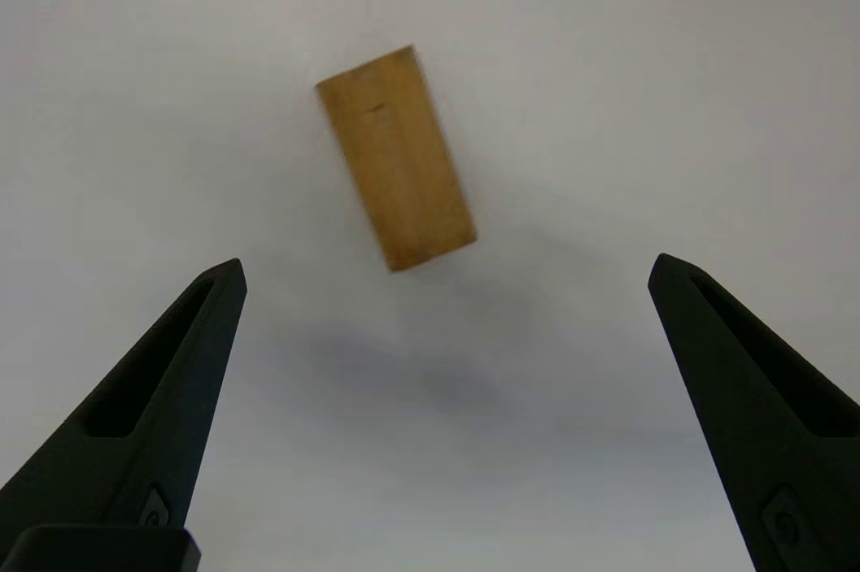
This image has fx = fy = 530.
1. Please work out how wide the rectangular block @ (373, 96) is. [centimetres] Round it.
3 cm
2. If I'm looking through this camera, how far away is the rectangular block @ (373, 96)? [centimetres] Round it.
14 cm
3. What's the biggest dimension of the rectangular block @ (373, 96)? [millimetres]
55 mm
